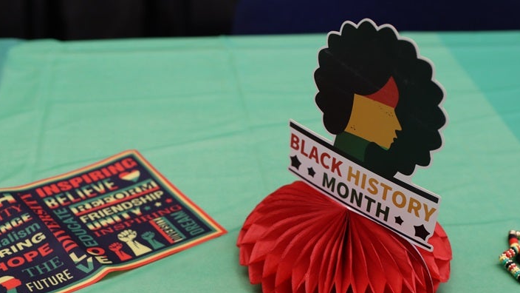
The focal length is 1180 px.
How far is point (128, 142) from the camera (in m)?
1.04
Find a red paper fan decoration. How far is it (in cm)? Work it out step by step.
Location: (337, 258)
Edges: (240, 231), (438, 285)
Apparent span = √((438 − 240)² + (285 − 231)²) = 205 px
True span ≈ 14.3 cm
Depth = focal length × true span ÷ apparent span = 1180 × 14.3 ÷ 205 = 82.3 cm
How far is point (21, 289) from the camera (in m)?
0.84
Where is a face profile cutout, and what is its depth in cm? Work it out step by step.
Location: (379, 98)
Edges: (343, 24), (413, 172)
Apparent span = √((413 − 343)² + (172 − 24)²) = 164 px
True span ≈ 11.0 cm
Depth = focal length × true span ÷ apparent span = 1180 × 11.0 ÷ 164 = 79.1 cm
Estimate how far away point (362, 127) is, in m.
0.81
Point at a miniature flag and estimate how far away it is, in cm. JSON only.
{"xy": [44, 240], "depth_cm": 89.0}
